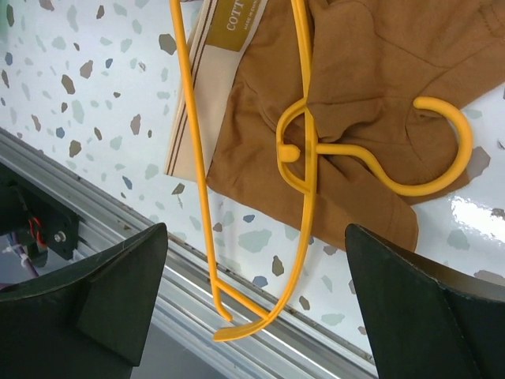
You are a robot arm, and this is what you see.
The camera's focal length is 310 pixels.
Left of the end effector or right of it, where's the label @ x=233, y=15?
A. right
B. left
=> B
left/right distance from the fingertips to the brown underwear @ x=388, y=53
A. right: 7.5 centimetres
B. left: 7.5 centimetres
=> A
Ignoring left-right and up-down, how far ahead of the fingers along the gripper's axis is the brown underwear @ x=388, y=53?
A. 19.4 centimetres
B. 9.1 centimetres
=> B
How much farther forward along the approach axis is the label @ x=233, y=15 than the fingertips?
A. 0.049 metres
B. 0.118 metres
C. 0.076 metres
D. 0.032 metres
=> B
